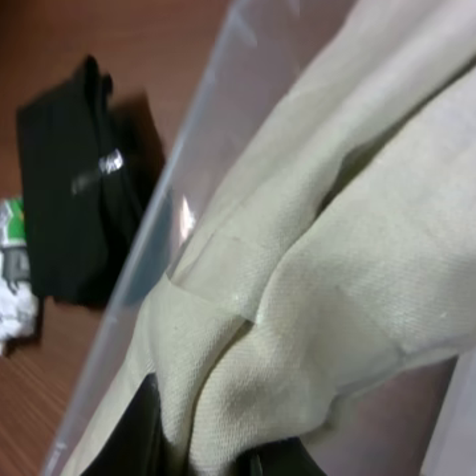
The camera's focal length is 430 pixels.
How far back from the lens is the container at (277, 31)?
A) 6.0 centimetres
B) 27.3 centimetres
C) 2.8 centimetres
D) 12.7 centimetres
B) 27.3 centimetres
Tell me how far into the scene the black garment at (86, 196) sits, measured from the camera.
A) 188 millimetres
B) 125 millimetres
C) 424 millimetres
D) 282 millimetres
C) 424 millimetres
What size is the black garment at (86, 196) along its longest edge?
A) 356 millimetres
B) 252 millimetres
B) 252 millimetres
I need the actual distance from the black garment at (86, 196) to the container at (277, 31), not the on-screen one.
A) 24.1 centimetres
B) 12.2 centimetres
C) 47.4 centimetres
A) 24.1 centimetres
